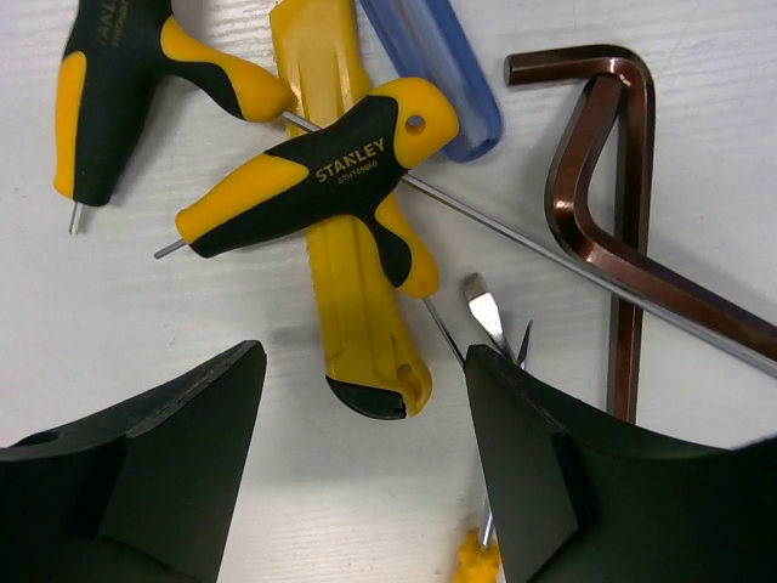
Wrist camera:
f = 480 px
If this picture were projected onto a translucent screen, which side would the brown hex key near <619, 90> be on for someone watching from behind it: left or right?
left

After rotating the image a quarter turn to the left, would the yellow-handled screwdriver near <341, 169> sit below or above the brown hex key near <619, 90>?
below

